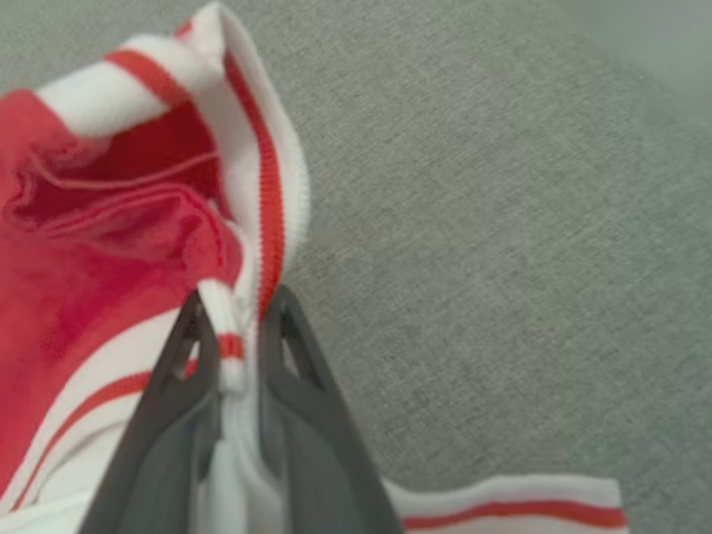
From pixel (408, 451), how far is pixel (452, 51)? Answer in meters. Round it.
0.11
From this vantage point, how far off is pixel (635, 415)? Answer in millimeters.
144
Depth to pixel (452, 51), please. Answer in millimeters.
183
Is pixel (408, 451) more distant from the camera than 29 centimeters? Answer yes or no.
No
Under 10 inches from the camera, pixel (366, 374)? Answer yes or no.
Yes
